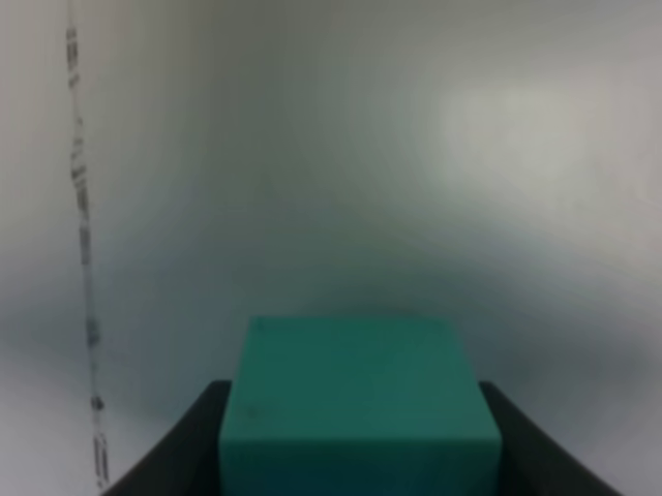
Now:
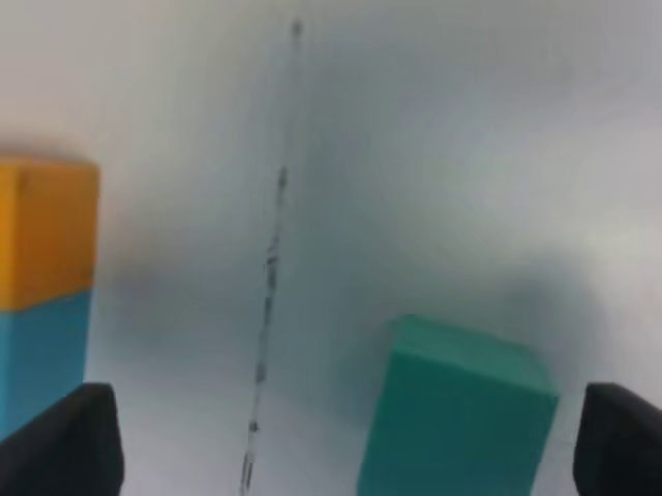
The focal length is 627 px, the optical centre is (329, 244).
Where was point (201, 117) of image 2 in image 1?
out of view
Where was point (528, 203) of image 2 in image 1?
[436, 71]
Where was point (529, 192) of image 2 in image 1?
[437, 56]
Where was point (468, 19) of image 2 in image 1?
out of view
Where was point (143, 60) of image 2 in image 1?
out of view
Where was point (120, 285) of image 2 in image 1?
out of view
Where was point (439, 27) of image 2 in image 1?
out of view
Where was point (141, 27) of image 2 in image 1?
out of view
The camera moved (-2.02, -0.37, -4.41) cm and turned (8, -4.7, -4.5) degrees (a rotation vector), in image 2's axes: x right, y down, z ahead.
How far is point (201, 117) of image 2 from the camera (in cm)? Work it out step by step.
In image 1: out of view, so can't triangulate
Estimated depth ≈ 19.1 cm
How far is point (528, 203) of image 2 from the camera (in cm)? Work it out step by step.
In image 1: (436, 71)
Lens distortion: small
Without the rotation = (436, 71) rotated by (-8, 4.7, 4.5) degrees = (496, 171)
Parallax in x = 496 - 528 = -32 px
Pixels from centre = 496 - 329 = 167 px
Depth = (focal length × move right - pixels from centre × move ahead) / parallax = (627 × (-2.02) - 167 × (-4.41)) / (-32) = (-1266.54 - (-736.47)) / (-32) = -530.07 / (-32) = 16.6 cm
